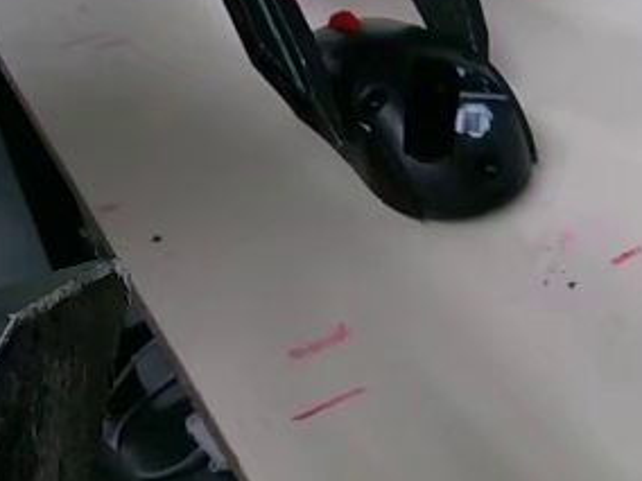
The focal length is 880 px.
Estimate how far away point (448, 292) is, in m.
0.27
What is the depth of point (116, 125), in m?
0.34
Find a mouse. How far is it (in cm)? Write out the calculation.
Location: (441, 136)
Edges: (346, 126), (512, 93)
Apparent size = sqrt((512 - 346)^2 + (126 - 93)^2) = 169 px
True size ≈ 5.6 cm
Distance = focal length * true size / apparent size = 880 * 5.6 / 169 = 29.2 cm
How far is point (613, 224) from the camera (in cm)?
28.4
